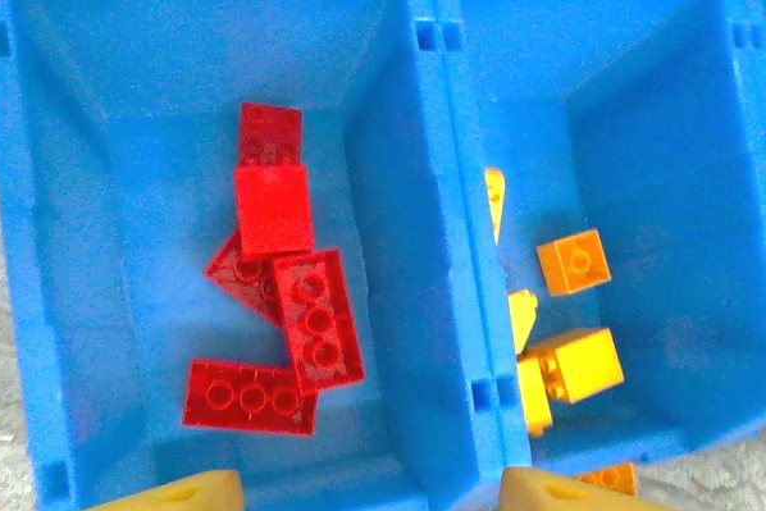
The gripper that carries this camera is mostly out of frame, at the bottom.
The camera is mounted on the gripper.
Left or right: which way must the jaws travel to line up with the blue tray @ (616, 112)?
right
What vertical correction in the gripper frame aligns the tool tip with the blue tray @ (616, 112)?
up: 0.050 m
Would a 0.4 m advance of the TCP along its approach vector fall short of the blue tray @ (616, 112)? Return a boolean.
false
